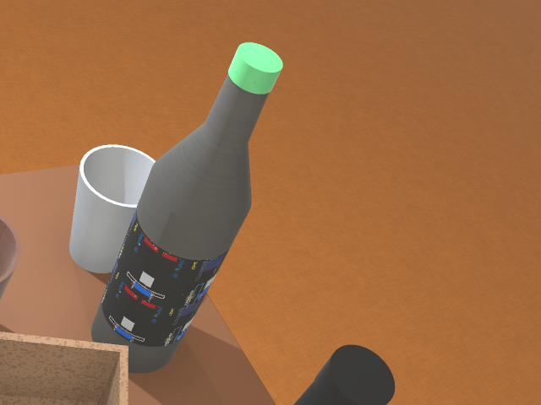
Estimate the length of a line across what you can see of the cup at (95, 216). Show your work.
Real size ~ 11.6 cm
Edge pixels: (77, 263), (124, 146)
Size in the image = sqrt((124 - 77)**2 + (263 - 146)**2) = 126 px
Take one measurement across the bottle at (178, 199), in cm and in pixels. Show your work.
Real size ~ 7.3 cm
Edge pixels: (145, 183), (238, 230)
Size in the image = sqrt((238 - 145)**2 + (230 - 183)**2) = 104 px
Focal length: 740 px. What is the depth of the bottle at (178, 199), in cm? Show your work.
Distance from the camera = focal length * real size / size in the image = 740 * 7.3 / 104 = 51.9 cm
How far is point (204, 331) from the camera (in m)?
0.679
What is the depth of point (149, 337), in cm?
58.6
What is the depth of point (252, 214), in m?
1.799
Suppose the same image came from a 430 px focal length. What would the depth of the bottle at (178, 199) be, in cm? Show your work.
Distance from the camera = focal length * real size / size in the image = 430 * 7.3 / 104 = 30.2 cm
